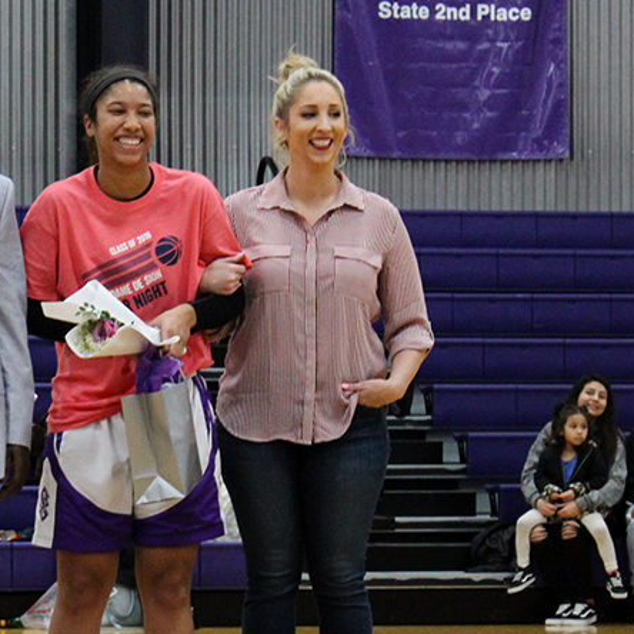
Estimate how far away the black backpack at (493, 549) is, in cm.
1653.1
